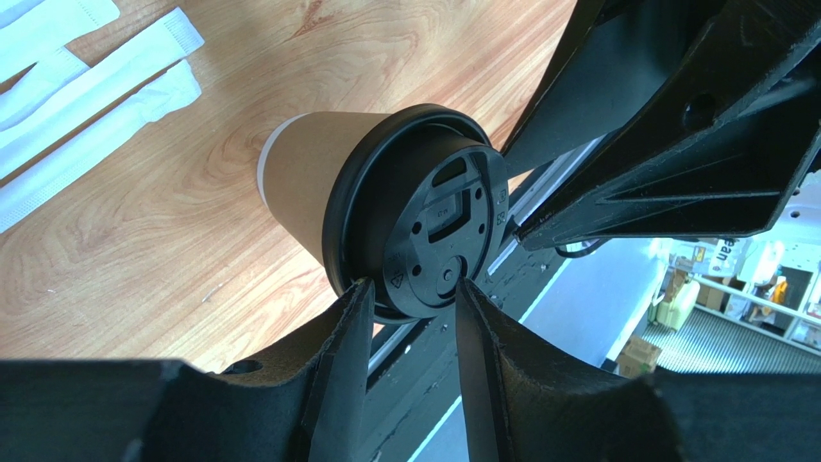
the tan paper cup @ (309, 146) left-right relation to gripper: left
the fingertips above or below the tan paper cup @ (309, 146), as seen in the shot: below
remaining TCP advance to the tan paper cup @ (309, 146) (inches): 2.2
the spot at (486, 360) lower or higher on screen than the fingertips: lower
